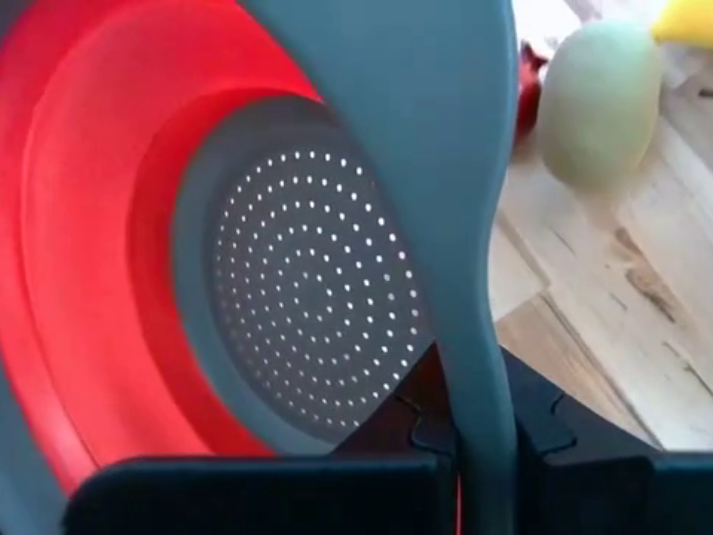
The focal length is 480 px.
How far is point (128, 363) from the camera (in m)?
0.156
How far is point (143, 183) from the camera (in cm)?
15.2
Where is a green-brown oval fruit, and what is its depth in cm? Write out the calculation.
Location: (599, 104)
Endpoints: (543, 94), (657, 113)
Size in the image = sqrt((657 - 543)^2 + (113 - 94)^2) = 116 px
Actual size ≈ 4.8 cm
Distance = focal length * actual size / size in the image = 480 * 4.8 / 116 = 19.9 cm
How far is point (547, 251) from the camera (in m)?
0.254
